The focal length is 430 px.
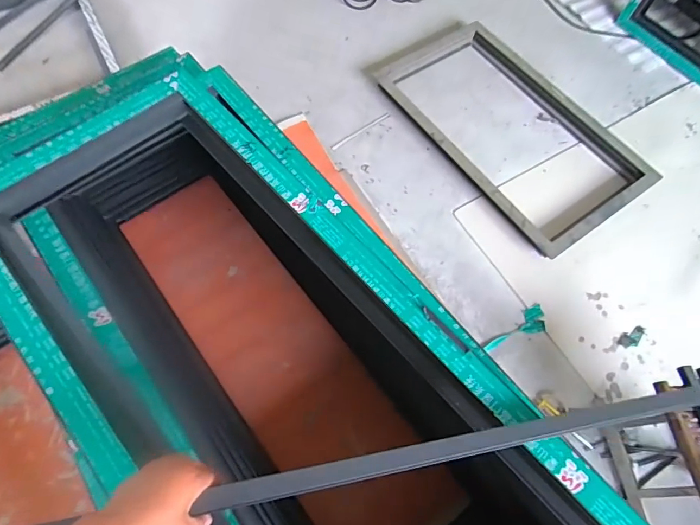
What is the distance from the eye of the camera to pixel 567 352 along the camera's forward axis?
1.36m

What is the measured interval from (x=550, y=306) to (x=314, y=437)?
857 millimetres

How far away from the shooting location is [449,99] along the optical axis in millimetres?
1698

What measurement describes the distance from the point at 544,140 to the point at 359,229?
1191 millimetres

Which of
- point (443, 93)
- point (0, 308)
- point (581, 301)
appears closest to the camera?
point (0, 308)

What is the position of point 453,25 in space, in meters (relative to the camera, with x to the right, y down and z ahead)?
(0.455, -1.040, 1.902)

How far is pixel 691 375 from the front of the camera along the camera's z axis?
1009mm

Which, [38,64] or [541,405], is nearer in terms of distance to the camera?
[541,405]

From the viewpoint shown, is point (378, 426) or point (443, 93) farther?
point (443, 93)

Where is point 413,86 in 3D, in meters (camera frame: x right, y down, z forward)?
(0.246, -0.685, 1.689)

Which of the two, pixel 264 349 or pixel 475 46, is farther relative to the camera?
pixel 475 46

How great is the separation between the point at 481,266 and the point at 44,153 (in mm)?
1192

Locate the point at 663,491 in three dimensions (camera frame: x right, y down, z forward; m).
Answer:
(0.777, 0.567, 1.076)

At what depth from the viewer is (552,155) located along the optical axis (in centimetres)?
161.3

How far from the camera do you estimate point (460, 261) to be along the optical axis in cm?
144.0

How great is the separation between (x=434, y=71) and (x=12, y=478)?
1.89m

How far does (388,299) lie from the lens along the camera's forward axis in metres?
0.66

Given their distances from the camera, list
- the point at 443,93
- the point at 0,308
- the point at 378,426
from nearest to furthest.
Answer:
the point at 0,308
the point at 378,426
the point at 443,93

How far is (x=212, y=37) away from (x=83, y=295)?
1543 mm

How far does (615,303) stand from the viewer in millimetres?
1376

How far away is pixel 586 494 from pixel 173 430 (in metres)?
0.56

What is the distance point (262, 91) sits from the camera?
1726 mm

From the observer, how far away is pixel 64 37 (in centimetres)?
177.1
